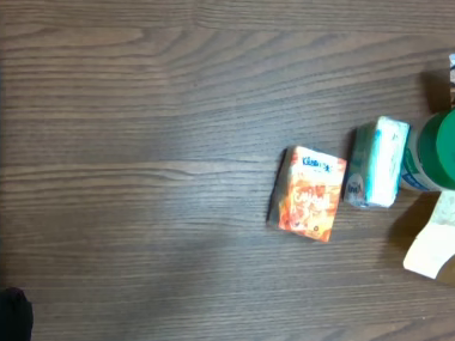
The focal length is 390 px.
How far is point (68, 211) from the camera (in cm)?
33.2
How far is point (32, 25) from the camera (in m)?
0.338
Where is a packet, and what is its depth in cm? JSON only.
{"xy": [309, 183], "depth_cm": 33.6}
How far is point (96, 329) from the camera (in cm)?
32.9
